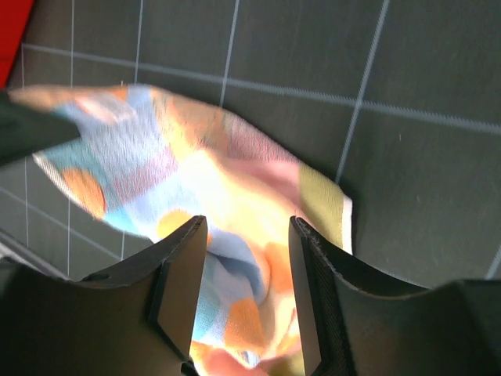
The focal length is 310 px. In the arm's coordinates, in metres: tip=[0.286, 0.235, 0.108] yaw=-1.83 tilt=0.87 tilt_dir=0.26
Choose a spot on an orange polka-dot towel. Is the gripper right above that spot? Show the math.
Orange polka-dot towel: at (159, 158)
Going straight down, the gripper lands at: (302, 199)
Gap right in the picture ≈ -0.098 m
Gap up in the picture ≈ 0.028 m
Picture right, in the arm's axes = (cos(yaw), sin(yaw)) = (cos(-1.83), sin(-1.83)) = (-0.256, -0.967)
Picture up, in the arm's axes = (-sin(yaw), cos(yaw)) = (0.967, -0.256)
Move = gap right × picture right + gap up × picture up = -0.098 × (-0.256, -0.967) + 0.028 × (0.967, -0.256) = (0.052, 0.088) m
Target = tip + move = (0.286, 0.235) + (0.052, 0.088) = (0.338, 0.323) m
Length of the move = √(0.052² + 0.088²) = 0.102 m
Lined up (within 0.02 m)? 0.102 ≥ 0.02, so no
